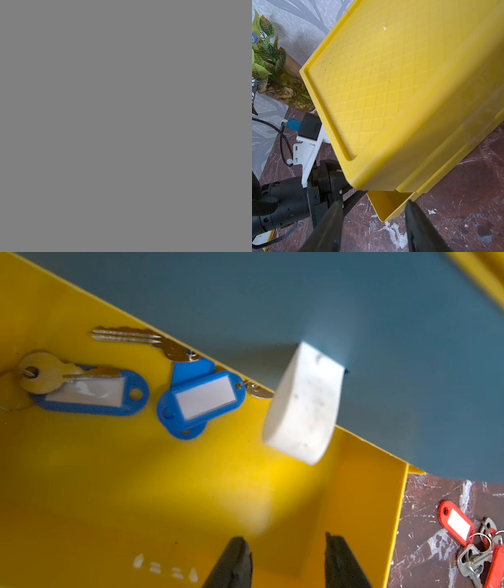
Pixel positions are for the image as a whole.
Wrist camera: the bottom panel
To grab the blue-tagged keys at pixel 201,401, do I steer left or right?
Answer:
left
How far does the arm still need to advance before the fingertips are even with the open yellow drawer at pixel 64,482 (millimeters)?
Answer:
33 mm
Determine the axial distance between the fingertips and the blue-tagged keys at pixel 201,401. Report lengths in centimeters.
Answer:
7.2 cm
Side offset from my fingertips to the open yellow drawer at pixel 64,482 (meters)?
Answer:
left: 0.100 m
